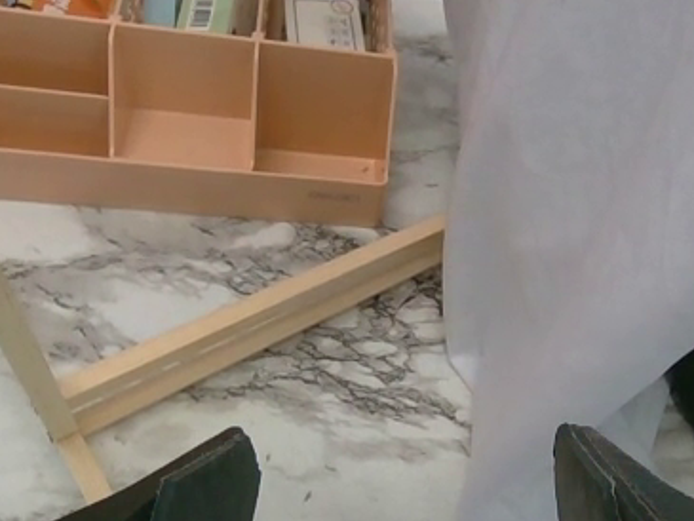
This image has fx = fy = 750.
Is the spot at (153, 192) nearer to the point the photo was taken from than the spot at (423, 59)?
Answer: Yes.
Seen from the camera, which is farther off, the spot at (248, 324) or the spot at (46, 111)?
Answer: The spot at (46, 111).
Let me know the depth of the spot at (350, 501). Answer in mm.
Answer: 388 mm.
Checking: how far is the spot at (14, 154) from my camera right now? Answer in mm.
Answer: 460 mm.
